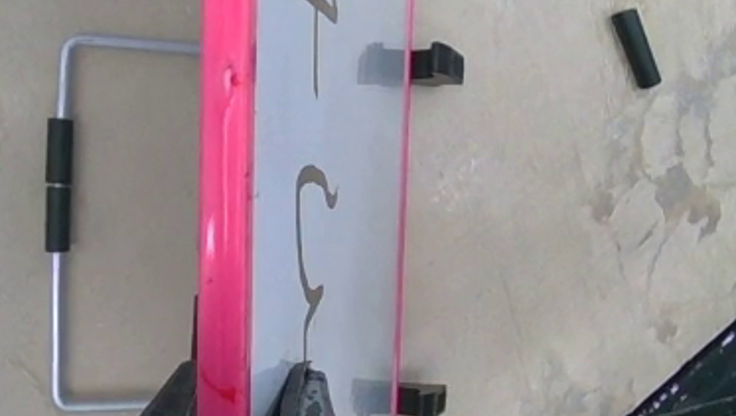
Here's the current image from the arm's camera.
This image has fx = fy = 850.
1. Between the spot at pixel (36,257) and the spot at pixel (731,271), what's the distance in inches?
14.3
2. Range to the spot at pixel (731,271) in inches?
18.9
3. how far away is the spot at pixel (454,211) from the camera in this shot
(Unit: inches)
16.1
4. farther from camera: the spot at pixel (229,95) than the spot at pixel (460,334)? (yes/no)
No
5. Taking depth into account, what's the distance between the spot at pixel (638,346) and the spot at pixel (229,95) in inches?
15.7
